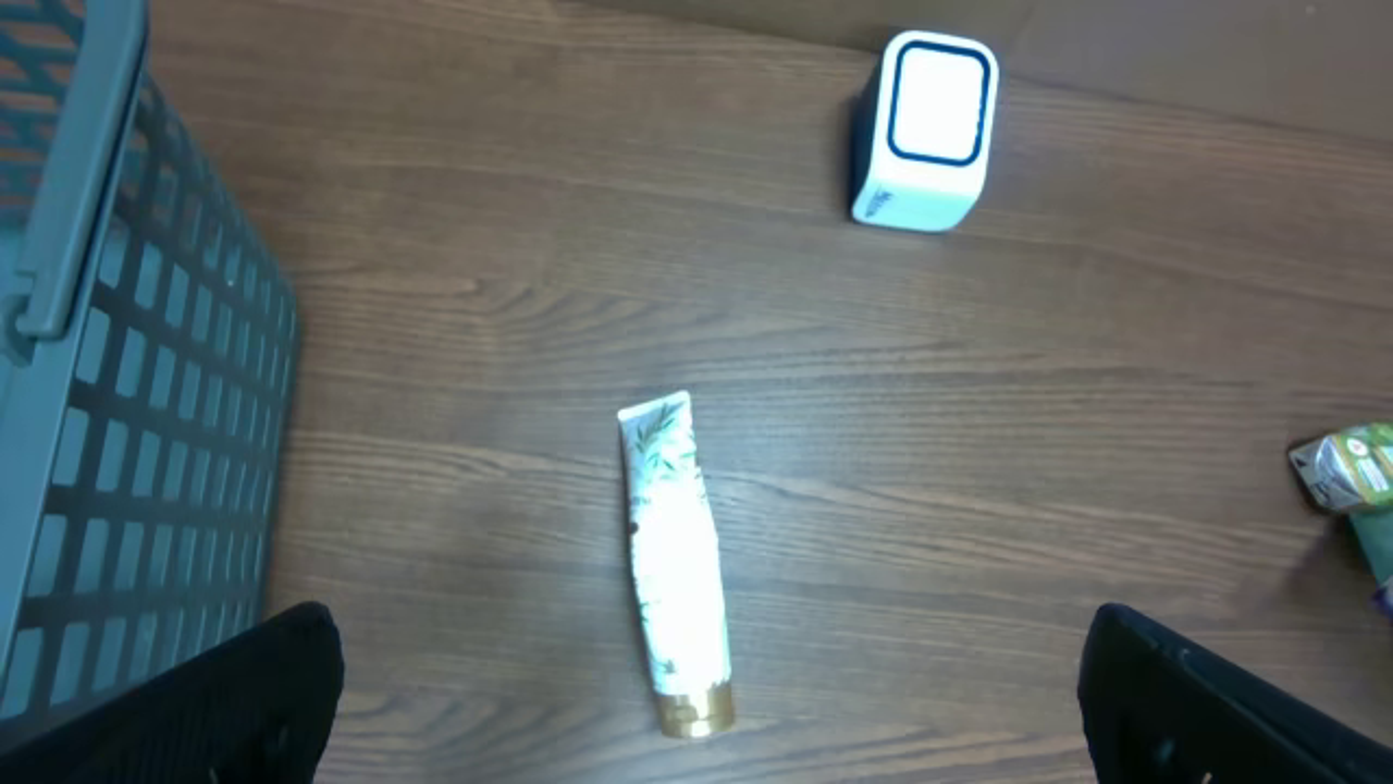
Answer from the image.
Input: How long is the tube, measured along its longest visible side in millimetres? Format: JSON
Output: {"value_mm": 213}
Input: Looking at the tube, how wide is it in millimetres? Format: JSON
Output: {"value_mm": 53}
Input: Which has the larger depth value, the green packet at pixel x=1341, y=464 or the tube? Format: JSON
Output: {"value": "green packet"}
